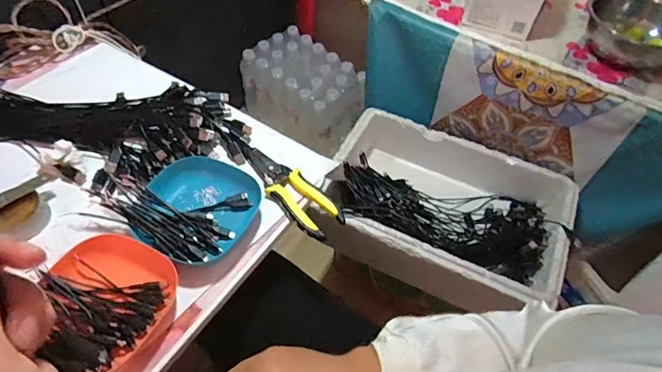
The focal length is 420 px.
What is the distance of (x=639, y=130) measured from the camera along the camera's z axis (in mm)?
683

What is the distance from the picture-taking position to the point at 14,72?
684 millimetres

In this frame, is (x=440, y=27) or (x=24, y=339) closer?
(x=24, y=339)

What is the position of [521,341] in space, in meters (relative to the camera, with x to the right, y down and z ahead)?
(0.178, 0.145, 0.393)

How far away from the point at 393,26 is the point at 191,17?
608mm

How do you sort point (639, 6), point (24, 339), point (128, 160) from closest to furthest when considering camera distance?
point (24, 339) → point (128, 160) → point (639, 6)

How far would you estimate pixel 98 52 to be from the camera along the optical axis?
28.33 inches

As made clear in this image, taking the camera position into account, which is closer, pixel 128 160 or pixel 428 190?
pixel 128 160

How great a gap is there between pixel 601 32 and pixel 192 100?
664 mm

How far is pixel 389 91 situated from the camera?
2.906ft

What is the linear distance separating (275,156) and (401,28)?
37.3 cm

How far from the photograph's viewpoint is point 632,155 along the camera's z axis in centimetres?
72.1

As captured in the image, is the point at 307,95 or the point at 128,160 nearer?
the point at 128,160

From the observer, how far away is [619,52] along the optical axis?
2.236 feet

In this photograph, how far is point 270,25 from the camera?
3.949 ft

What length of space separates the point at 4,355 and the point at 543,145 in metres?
0.816

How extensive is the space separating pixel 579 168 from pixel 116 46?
860mm

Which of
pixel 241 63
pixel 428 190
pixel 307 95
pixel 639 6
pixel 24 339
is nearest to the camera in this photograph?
pixel 24 339

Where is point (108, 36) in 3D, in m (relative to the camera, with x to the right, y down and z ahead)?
(-0.398, -0.266, 0.751)

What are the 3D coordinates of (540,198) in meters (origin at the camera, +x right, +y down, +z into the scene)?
(0.412, 0.024, 0.825)

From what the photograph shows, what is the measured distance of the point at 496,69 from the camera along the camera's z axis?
0.732 m

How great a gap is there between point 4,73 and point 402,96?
0.706 metres

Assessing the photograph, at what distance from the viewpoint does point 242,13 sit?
3.771 ft
